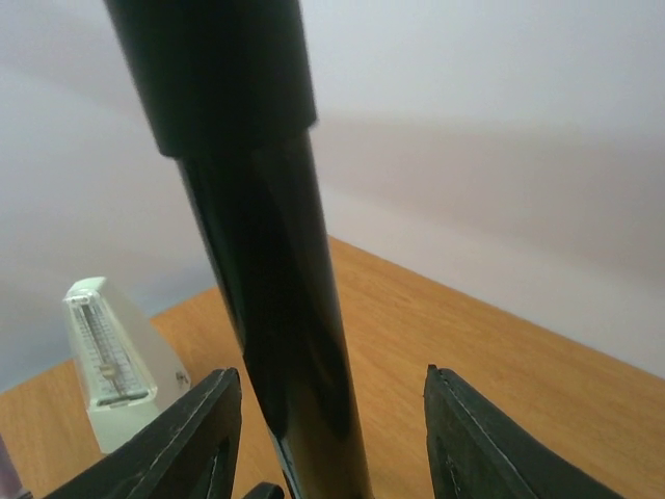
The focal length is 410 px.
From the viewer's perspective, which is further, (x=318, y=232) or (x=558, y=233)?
(x=558, y=233)

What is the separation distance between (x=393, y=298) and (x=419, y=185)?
18.1cm

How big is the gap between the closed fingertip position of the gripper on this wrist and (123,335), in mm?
413

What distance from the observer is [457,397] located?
0.075 metres

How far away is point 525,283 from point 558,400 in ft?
0.511

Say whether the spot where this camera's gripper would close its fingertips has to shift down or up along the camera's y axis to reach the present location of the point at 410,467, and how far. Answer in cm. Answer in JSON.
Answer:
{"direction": "down", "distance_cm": 18.8}

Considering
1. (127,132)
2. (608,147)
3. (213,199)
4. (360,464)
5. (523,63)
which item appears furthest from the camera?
(127,132)

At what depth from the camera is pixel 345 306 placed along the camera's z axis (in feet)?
2.151

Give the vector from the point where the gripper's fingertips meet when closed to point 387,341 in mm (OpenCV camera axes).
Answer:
(79, 98, 474)

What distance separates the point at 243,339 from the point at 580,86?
452mm

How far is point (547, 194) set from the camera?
472 millimetres

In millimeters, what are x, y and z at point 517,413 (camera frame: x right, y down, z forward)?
(205, 181, 441)

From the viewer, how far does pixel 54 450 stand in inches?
19.26

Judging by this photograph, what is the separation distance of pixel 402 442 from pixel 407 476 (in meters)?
0.038

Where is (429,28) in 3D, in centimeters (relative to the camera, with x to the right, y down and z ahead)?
(12.4, -26.9, 50.0)

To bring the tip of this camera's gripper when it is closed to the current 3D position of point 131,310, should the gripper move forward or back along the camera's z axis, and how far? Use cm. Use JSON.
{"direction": "forward", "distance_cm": 36.8}

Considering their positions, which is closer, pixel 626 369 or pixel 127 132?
pixel 626 369

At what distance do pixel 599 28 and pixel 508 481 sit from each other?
45.0 centimetres

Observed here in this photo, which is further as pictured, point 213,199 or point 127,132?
point 127,132

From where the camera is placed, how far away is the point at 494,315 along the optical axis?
0.581 m

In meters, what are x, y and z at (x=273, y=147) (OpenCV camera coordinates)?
(-0.008, -0.015, 0.062)

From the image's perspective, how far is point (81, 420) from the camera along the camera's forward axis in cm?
52.4

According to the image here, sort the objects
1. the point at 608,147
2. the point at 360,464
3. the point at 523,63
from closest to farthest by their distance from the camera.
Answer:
the point at 360,464 < the point at 608,147 < the point at 523,63

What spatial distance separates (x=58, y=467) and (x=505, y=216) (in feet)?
2.030

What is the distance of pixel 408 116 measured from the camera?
58.3cm

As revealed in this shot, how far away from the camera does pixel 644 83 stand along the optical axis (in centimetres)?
36.0

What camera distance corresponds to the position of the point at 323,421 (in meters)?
0.088
